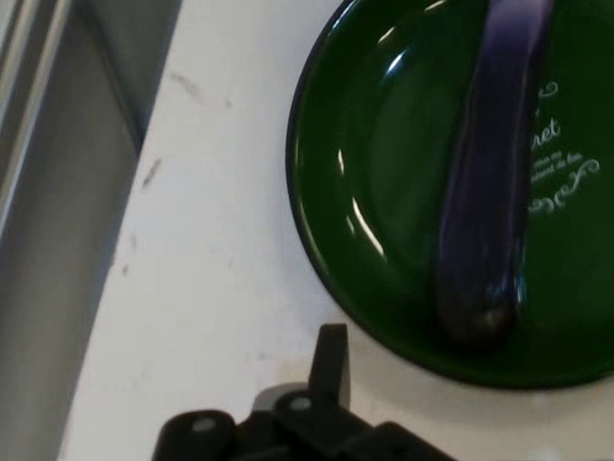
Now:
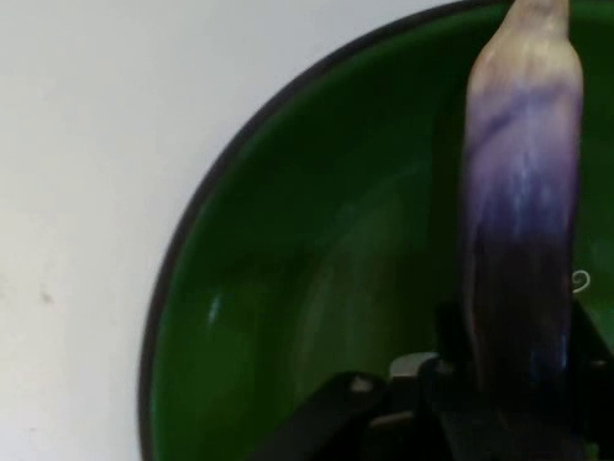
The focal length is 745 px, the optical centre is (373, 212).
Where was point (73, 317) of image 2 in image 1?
[244, 119]
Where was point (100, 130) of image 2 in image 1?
[262, 9]
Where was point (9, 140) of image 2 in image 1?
[209, 17]
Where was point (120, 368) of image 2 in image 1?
[271, 148]
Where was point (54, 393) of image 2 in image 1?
[233, 163]
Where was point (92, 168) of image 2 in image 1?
[257, 32]
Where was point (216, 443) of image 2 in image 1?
[327, 179]
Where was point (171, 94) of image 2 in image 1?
out of view
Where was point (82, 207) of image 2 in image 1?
[250, 55]
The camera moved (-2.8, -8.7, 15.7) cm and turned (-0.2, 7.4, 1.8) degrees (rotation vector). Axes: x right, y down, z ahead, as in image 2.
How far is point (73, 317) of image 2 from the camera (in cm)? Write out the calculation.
In image 1: (244, 119)
Lens distortion: small
With the camera's turn undone = (244, 119) rotated by (0.2, -7.4, -1.8) degrees = (139, 119)
Disparity in y = 119 - 317 = -198 px
Pixels from centre = 119 - 212 = -93 px
Depth = (focal length × move down - pixels from centre × move ahead) / disparity = (745 × (-8.7) - (-93) × 15.7) / (-198) = (-6481.5 - (-1460.1)) / (-198) = -5021.4 / (-198) = 25.4 cm
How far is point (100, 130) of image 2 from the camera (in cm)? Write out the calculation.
In image 1: (262, 9)
Lens distortion: small
With the camera's turn undone = (262, 9) rotated by (0.2, -7.4, -1.8) degrees = (154, 6)
Disparity in y = 6 - 130 = -124 px
Pixels from centre = 6 - 212 = -206 px
Depth = (focal length × move down - pixels from centre × move ahead) / disparity = (745 × (-8.7) - (-206) × 15.7) / (-124) = (-6481.5 - (-3234.2)) / (-124) = -3247.3 / (-124) = 26.2 cm
